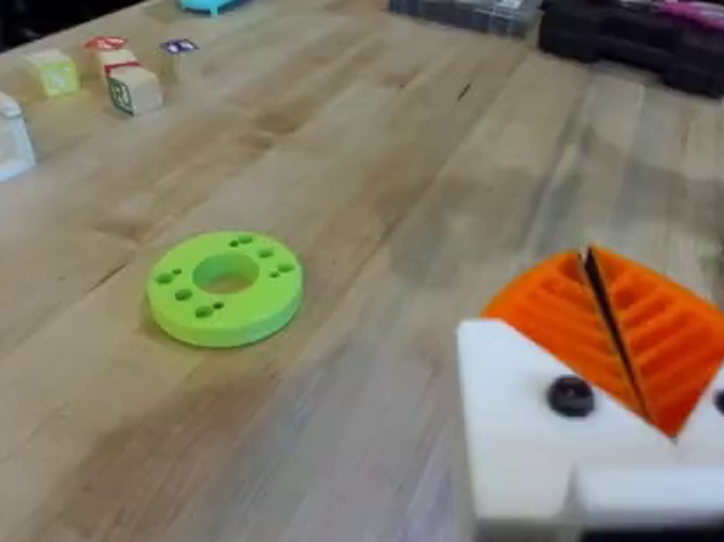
> I'm trying to tell which is farther from the camera, the lime green disc or the screw @ (x=571, y=392).
[A] the screw [B] the lime green disc
[B] the lime green disc
> Tell me the width of the lime green disc in the real world.
[A] 6.7 inches [B] 3.4 inches [C] 1.7 inches
[B] 3.4 inches
